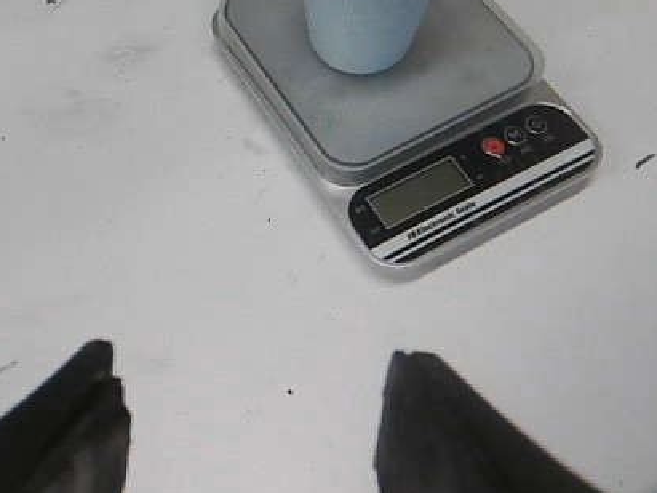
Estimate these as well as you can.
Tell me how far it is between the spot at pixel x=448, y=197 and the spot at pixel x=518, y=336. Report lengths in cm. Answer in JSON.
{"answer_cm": 7.8}
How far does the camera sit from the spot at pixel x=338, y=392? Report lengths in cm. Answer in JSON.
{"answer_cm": 38.4}
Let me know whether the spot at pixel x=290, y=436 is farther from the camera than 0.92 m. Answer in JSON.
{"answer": false}
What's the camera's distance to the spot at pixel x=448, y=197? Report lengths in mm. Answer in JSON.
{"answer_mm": 414}
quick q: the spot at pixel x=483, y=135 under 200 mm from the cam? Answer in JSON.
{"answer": false}
